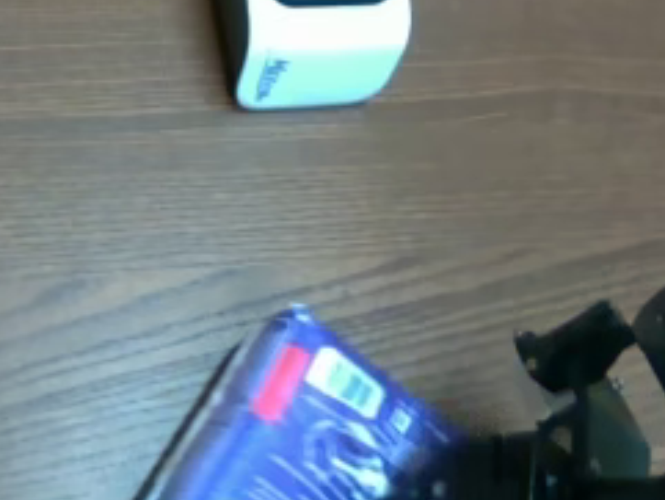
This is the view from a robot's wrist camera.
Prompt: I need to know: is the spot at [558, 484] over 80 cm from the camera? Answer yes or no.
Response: No.

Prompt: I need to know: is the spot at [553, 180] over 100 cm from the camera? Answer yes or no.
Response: No.

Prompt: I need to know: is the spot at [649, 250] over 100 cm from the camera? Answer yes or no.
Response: No.

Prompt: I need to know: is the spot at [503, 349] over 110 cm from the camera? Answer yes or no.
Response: No.

